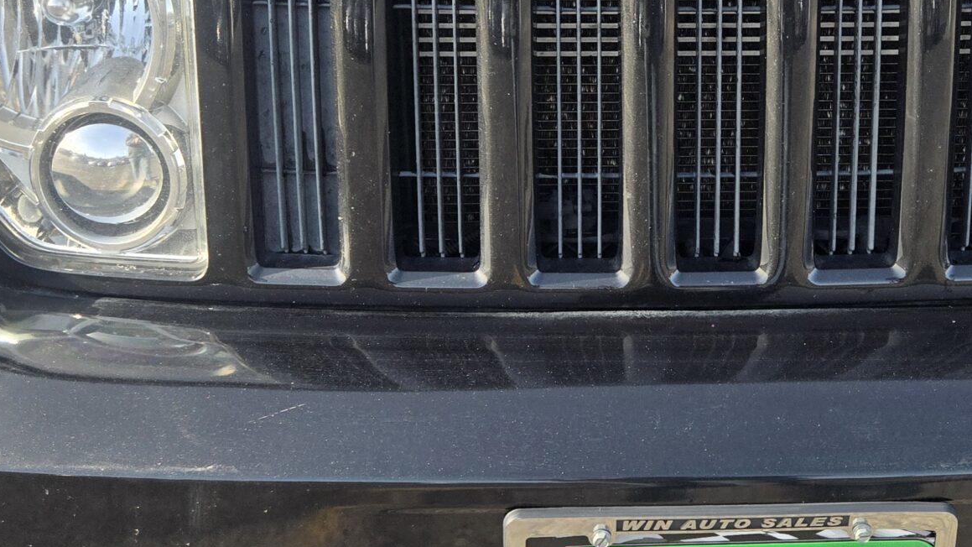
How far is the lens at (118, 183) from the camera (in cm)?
114.6
